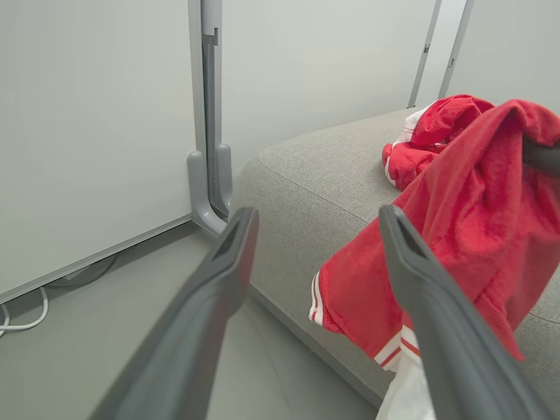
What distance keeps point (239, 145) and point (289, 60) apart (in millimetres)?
260

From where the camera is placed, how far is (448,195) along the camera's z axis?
0.525ft

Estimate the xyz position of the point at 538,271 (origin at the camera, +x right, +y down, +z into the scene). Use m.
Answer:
(0.145, 0.036, 0.162)

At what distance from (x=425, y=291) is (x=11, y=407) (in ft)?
2.270

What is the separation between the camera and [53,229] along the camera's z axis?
24.63 inches

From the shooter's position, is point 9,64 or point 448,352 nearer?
point 448,352

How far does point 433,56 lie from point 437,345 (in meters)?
1.588

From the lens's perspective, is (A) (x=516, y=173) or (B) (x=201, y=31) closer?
(A) (x=516, y=173)

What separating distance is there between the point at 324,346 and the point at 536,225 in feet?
1.281

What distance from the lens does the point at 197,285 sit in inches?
3.14

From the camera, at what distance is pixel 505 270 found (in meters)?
0.159

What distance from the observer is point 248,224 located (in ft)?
0.320

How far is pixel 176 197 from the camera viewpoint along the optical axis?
0.787 m

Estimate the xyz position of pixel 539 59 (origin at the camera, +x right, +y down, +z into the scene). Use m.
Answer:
(0.938, -0.546, 0.996)

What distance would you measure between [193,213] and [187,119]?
0.240 meters

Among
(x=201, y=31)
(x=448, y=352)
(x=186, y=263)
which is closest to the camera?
(x=448, y=352)

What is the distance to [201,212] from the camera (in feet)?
2.756

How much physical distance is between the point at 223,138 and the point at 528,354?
28.21 inches

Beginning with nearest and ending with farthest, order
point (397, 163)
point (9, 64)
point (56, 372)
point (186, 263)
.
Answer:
point (397, 163) → point (9, 64) → point (56, 372) → point (186, 263)

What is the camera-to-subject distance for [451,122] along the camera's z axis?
1.310ft

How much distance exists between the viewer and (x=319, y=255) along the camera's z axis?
0.433 metres

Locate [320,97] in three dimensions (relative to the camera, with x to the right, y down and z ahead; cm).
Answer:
(12.9, -35.2, 98.5)

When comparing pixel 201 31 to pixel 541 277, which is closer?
pixel 541 277
